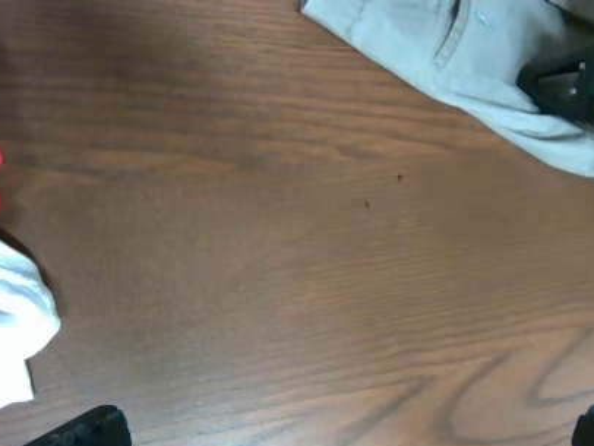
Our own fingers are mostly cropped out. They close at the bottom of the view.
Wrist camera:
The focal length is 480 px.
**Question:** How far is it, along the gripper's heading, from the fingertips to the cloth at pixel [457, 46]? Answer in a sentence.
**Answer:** The remaining forward travel before the fingers are even with the cloth at pixel [457, 46] is 38.0 centimeters.

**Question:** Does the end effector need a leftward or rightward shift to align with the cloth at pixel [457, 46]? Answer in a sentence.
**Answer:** From the hand's current position, the cloth at pixel [457, 46] is to the right.

